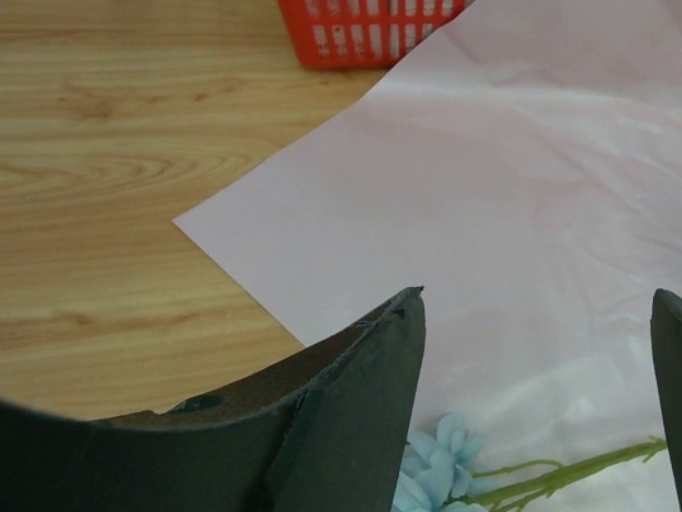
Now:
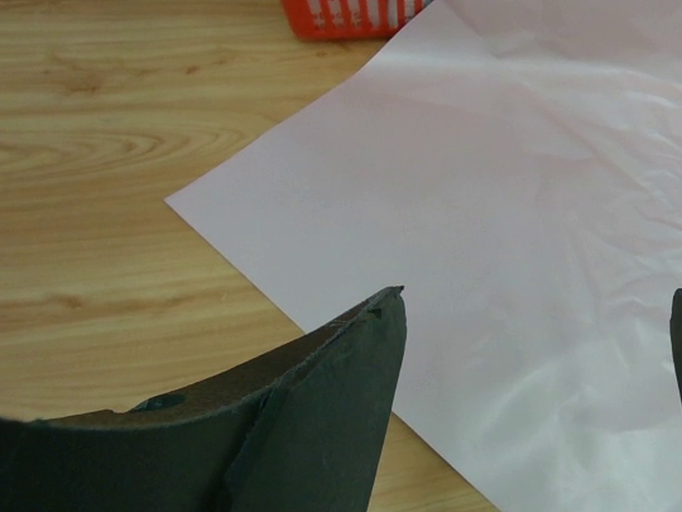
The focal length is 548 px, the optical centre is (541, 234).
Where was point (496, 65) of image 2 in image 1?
[493, 92]
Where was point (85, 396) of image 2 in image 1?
[91, 411]
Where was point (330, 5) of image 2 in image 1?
[335, 36]
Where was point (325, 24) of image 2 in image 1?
[329, 54]
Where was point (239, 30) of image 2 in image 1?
[246, 60]
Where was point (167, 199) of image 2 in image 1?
[174, 219]
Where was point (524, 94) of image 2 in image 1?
[520, 120]
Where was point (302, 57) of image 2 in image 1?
[307, 85]
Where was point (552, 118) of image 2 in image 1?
[547, 143]
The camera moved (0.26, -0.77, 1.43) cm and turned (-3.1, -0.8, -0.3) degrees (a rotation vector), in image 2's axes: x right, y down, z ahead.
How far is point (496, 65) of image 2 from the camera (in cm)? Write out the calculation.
Same point in image 1: (493, 92)
Lens distortion: small
Without the rotation = (493, 92) rotated by (3.1, 0.8, 0.3) degrees = (501, 60)
Parallax in x = 501 - 496 = 5 px, too small to triangulate
Depth ≈ 47.5 cm
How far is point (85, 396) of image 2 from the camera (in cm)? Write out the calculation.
Same point in image 1: (91, 411)
Lens distortion: too large to triangulate
Depth ≈ 31.1 cm
